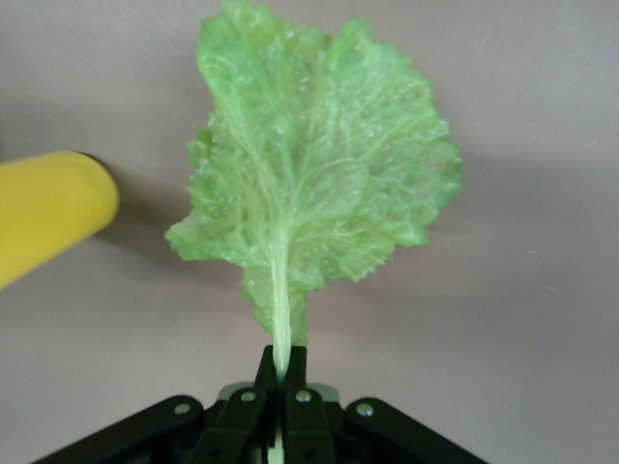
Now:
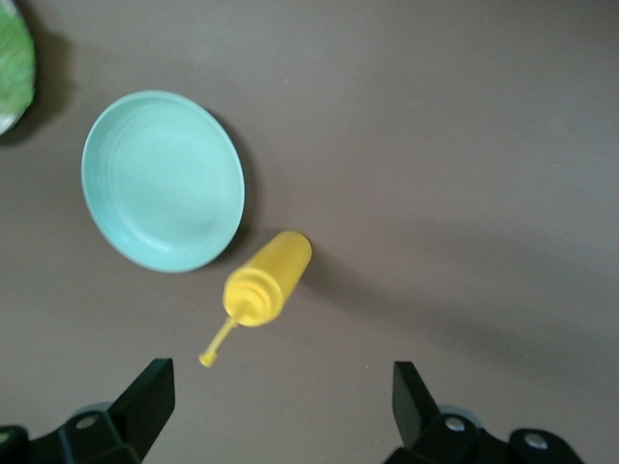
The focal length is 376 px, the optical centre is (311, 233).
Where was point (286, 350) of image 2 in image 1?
[141, 374]
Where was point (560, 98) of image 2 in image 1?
out of view
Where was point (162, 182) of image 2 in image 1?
out of view
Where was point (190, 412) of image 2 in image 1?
out of view
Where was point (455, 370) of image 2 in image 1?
[433, 342]
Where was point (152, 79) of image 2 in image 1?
out of view
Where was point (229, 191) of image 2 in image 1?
out of view
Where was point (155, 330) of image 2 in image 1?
out of view
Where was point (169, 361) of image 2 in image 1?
on the gripper
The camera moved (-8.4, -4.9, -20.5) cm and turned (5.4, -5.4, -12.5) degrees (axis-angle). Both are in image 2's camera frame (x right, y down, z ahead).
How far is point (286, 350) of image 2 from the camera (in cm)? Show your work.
Match in image 1: (141, 374)
Lens distortion: small
Without the rotation = (141, 374) rotated by (-5.4, 5.4, 12.5) degrees = (147, 372)
Disparity in x = 147 - 286 = -139 px
Pixels from centre = 147 - 311 = -164 px
Depth = (focal length * move right - pixels from centre * move ahead) / disparity = (376 * (-8.4) - (-164) * (-20.5)) / (-139) = (-3158.4 - 3362) / (-139) = -6520.4 / (-139) = 46.9 cm
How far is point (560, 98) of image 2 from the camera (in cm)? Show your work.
Match in image 1: out of view, so can't triangulate
Depth: about 34.3 cm
